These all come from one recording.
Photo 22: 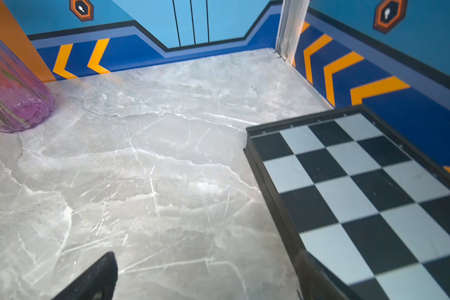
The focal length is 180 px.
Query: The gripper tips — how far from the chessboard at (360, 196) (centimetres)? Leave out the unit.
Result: 15.2
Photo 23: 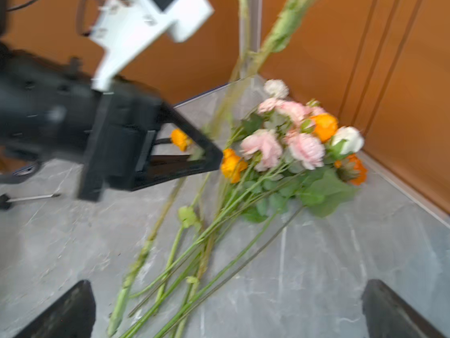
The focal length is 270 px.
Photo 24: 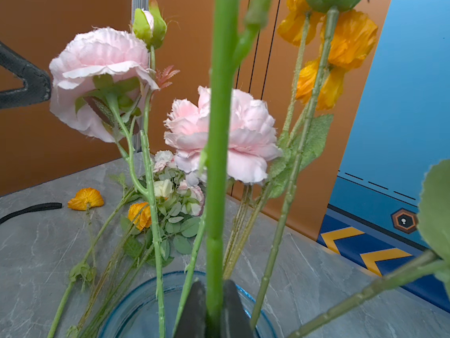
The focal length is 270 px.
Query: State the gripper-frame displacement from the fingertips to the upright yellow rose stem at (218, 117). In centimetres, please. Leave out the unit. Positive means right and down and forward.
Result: 0.2, -6.4, -0.5
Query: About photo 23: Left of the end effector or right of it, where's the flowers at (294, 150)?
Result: right
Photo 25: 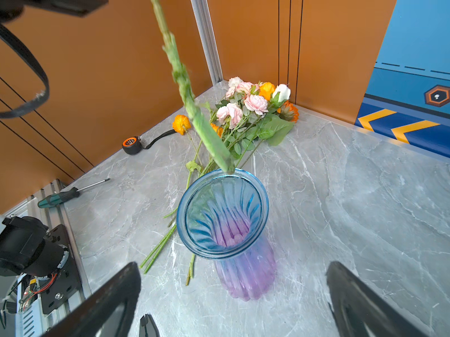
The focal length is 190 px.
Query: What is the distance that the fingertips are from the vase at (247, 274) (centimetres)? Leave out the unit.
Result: 20.1
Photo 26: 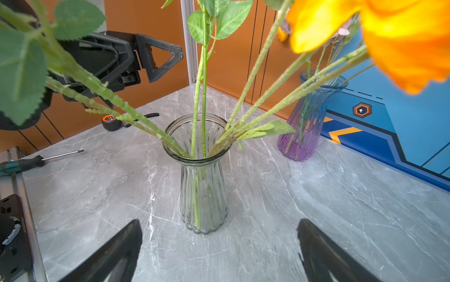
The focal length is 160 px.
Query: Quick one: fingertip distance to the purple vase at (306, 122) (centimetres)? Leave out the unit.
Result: 40.0
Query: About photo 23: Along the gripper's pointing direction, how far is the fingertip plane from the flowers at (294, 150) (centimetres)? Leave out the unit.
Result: 34.5
